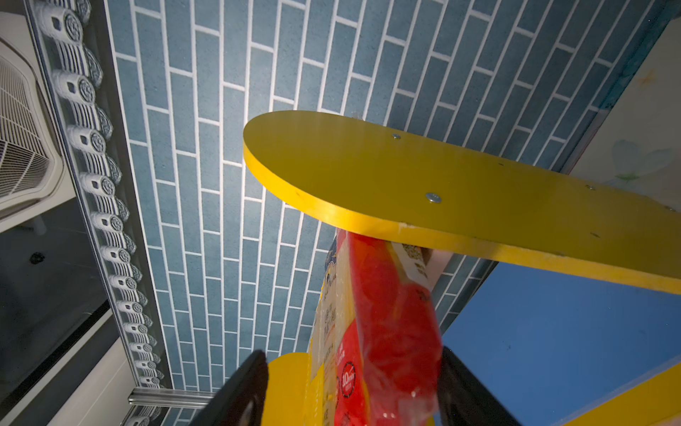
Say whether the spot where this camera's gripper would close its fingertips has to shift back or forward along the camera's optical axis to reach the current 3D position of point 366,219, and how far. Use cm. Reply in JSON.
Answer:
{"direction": "forward", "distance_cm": 3.1}

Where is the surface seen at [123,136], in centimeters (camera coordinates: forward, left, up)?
(42.9, 39.8, 14.2)

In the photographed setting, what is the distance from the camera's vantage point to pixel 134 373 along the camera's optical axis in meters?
0.737

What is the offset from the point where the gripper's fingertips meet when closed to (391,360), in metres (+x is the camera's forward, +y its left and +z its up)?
(-0.008, -0.017, 0.003)

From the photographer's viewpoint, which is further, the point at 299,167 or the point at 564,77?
the point at 564,77

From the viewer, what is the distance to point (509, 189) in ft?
0.699

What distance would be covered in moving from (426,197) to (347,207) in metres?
0.062

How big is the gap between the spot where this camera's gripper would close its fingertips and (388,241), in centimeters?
6.0

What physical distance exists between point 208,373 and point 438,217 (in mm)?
905

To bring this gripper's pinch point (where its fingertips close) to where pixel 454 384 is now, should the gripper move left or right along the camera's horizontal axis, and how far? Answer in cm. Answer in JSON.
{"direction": "right", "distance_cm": 3.5}

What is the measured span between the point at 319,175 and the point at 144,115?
0.455 metres

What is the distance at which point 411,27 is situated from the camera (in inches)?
14.99

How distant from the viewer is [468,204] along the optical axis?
0.165 m

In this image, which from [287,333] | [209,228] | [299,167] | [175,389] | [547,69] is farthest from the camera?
[175,389]

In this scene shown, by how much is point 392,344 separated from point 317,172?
99 millimetres

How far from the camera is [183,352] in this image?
0.703 meters

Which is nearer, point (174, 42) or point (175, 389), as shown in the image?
point (174, 42)

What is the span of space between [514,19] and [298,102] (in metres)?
0.368

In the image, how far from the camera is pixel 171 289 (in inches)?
23.23

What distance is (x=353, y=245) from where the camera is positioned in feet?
0.441

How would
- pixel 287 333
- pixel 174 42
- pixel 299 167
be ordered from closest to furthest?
pixel 299 167 → pixel 174 42 → pixel 287 333

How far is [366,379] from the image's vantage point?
8.4 cm

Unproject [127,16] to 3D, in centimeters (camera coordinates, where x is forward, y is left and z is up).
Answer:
(35.8, 32.5, 28.4)

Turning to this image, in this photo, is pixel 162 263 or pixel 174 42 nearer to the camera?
pixel 174 42

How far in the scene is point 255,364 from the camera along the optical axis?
0.274 feet

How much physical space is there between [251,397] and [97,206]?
0.622 m

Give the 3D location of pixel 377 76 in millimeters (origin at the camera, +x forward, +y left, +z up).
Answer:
(410, -56, 231)
